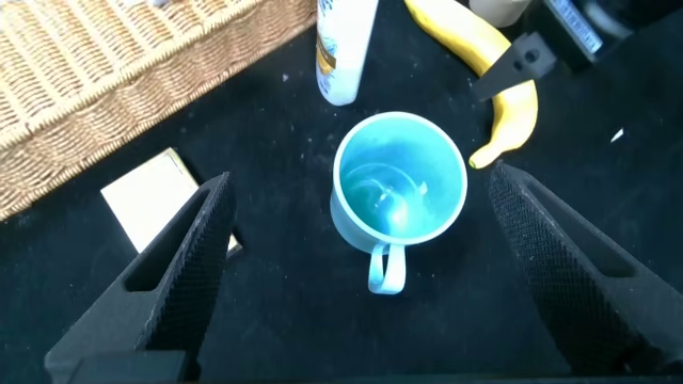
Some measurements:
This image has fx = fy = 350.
**Looking at this photo, is pixel (402, 344) farther from the camera than pixel (589, 275)? Return a boolean.**
True

**The cup seen at (400, 187) and pixel (582, 366): which one is nearer to the camera?**
Pixel (582, 366).

**From the camera, how far is pixel (313, 226) (mm)?**
280 mm.

**Is pixel (449, 30) more remote from the camera than pixel (161, 165)? Return a boolean.**
True

**What is the depth value of pixel (99, 121) (mm)?**
252 mm.

